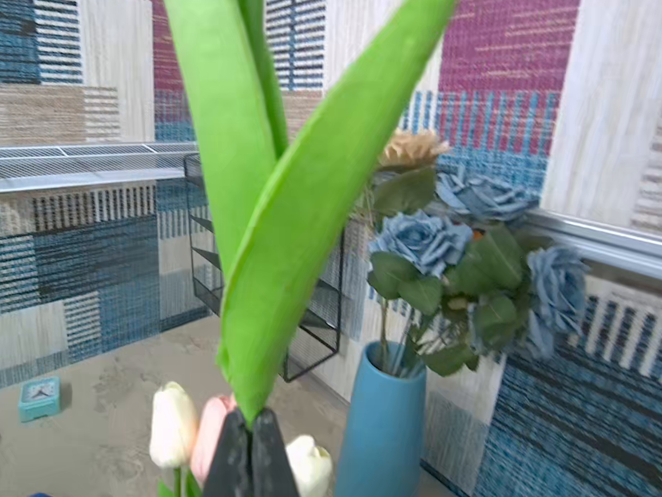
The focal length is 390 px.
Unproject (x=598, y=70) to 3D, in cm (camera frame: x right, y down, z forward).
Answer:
(24.8, -16.1, 42.1)

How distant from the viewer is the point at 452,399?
0.616 m

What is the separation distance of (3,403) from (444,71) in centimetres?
83.6

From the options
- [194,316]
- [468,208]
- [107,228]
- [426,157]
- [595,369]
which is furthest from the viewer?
[194,316]

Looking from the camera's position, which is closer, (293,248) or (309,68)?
(293,248)

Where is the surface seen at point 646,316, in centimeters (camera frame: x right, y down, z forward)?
(29.5, 5.9, 45.5)

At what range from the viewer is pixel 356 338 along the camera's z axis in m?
0.720

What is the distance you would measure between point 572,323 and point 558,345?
15.4cm

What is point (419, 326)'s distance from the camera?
1.630 ft

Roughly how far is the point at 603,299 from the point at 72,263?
2.729 ft

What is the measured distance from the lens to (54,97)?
0.597 metres

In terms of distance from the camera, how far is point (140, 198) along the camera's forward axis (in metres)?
0.774

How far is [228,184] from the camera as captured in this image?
0.254 feet

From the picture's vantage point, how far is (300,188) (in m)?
0.072

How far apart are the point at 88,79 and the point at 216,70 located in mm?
752

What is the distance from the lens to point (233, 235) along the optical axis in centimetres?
8.0

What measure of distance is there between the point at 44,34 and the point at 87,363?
58.0 centimetres

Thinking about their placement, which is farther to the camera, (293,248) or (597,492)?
(597,492)

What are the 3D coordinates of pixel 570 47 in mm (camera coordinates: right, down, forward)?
(230, -188, 429)

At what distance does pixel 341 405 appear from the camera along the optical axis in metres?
0.730

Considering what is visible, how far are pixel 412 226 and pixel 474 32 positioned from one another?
23.3 centimetres

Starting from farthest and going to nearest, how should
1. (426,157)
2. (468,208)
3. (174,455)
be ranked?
(426,157) > (468,208) > (174,455)

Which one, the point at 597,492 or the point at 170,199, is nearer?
the point at 597,492
